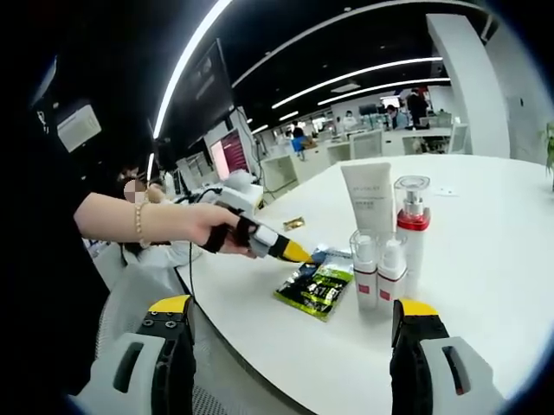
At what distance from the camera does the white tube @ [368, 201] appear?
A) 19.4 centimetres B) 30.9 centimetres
A) 19.4 centimetres
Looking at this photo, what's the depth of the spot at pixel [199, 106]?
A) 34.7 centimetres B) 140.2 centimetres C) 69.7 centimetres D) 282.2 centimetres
C) 69.7 centimetres
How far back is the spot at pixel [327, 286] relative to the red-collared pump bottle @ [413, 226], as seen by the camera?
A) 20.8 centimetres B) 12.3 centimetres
B) 12.3 centimetres
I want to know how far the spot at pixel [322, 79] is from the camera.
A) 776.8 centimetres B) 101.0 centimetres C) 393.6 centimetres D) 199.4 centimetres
C) 393.6 centimetres
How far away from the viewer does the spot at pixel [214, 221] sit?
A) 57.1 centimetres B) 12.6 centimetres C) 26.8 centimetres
C) 26.8 centimetres
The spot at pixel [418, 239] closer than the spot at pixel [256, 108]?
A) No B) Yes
B) Yes
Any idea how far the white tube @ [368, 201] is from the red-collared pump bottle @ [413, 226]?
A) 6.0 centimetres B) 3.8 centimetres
A) 6.0 centimetres
